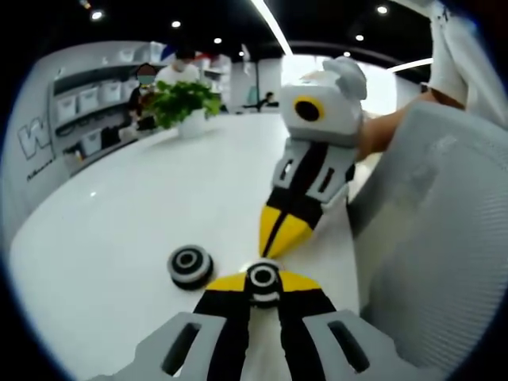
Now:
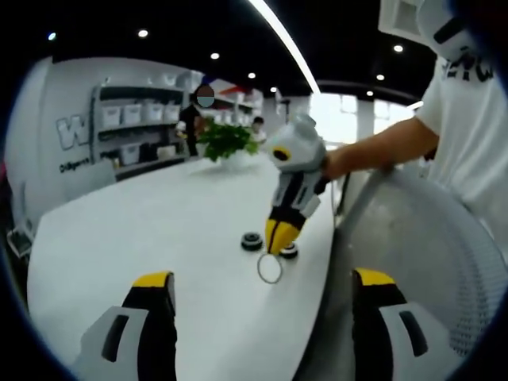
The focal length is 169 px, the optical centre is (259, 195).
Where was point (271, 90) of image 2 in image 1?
[239, 54]
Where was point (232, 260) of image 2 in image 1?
[159, 316]
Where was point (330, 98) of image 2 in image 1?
[303, 60]
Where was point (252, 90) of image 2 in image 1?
[218, 55]
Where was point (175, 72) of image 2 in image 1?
[133, 47]
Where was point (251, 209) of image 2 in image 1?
[202, 190]
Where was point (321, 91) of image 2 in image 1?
[294, 53]
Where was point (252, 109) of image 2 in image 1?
[219, 74]
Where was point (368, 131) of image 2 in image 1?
hidden
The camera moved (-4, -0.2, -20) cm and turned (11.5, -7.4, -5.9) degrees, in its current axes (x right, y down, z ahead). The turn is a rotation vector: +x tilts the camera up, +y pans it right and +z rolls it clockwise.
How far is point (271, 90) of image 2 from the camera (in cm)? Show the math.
Same point in image 1: (239, 54)
Lens distortion: too large to triangulate
Estimated depth ≈ 473.2 cm
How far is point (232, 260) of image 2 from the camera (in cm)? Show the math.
Same point in image 1: (159, 316)
Lens distortion: too large to triangulate
Estimated depth ≈ 28.9 cm
